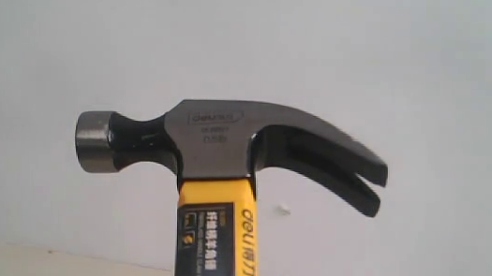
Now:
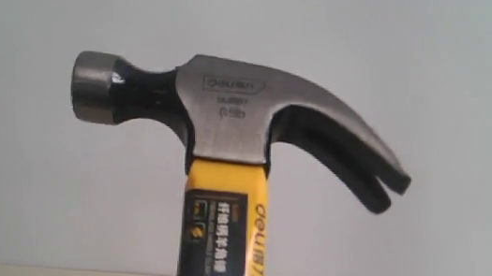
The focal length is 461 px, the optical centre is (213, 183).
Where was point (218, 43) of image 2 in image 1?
[320, 69]
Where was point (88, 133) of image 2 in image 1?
hidden
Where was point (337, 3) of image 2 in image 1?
[443, 38]
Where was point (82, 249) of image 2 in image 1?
[166, 253]
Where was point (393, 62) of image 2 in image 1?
out of view
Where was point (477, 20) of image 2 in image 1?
out of view
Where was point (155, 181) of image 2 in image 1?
hidden
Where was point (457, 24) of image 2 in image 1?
out of view
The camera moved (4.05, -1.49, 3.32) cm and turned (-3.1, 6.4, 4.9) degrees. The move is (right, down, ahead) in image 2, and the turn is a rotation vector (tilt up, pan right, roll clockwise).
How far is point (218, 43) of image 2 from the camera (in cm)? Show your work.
Match in image 1: (320, 69)
Lens distortion: small
Without the rotation = (320, 69) rotated by (3.1, -6.4, -4.9) degrees = (257, 38)
Shift in x = 257 − 218 = 39 px
Pixels from centre = 257 − 213 = 44 px
Depth = (focal length × move right − pixels from centre × move ahead) ÷ shift = (461 × 4.05 − 44 × 3.32) ÷ 39 = (1867.05 − 146.08) ÷ 39 = 1720.97 ÷ 39 = 44.1 cm
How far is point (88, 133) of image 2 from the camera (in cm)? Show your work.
Match in image 1: hidden, so can't triangulate
Depth ≈ 52.4 cm
